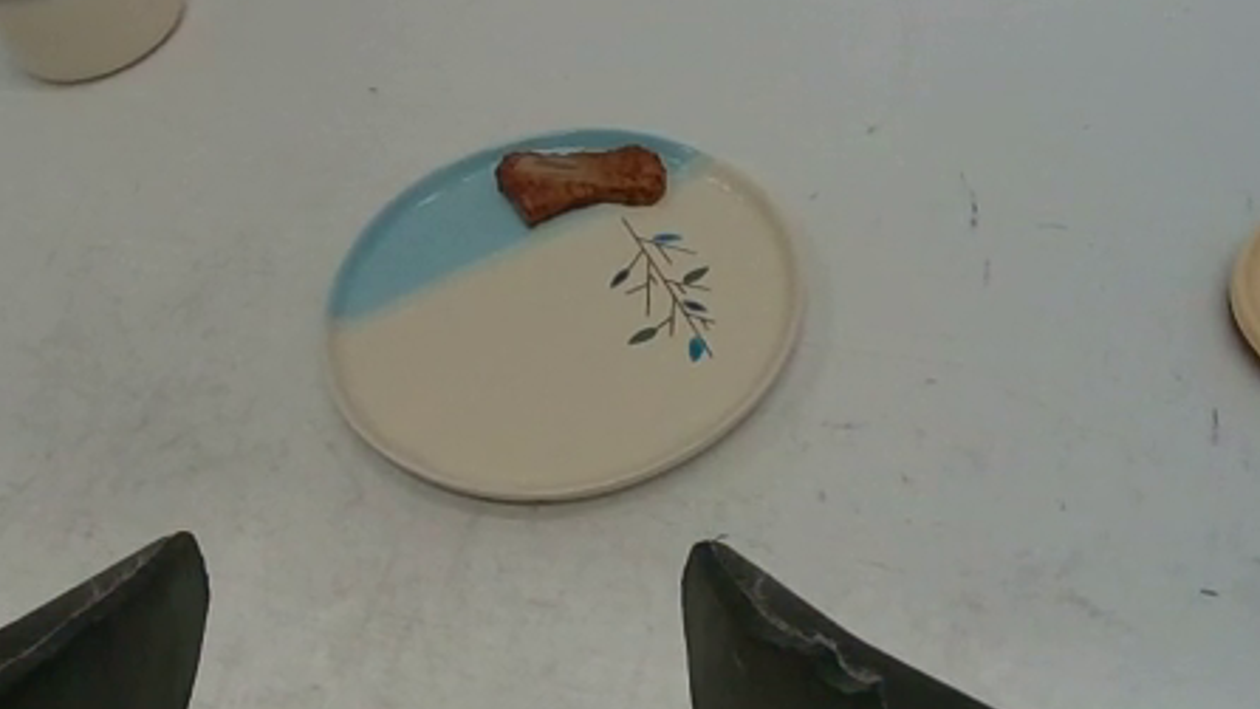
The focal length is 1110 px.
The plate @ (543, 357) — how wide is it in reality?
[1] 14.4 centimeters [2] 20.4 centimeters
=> 2
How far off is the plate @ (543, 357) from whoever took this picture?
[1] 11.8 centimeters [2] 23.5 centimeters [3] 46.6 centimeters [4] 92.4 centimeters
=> 3
